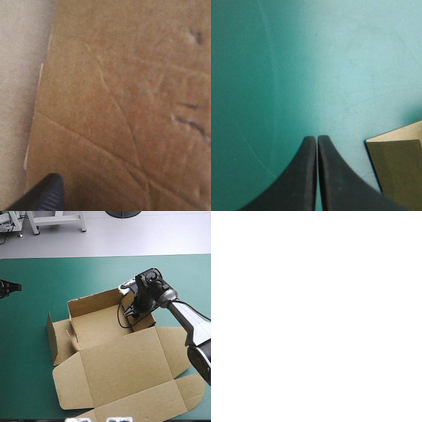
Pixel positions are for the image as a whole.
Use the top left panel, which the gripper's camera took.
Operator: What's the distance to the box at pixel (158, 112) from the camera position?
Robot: 95 mm
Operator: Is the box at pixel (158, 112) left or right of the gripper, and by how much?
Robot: right by 11 mm
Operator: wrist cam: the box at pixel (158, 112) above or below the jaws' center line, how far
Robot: up by 43 mm
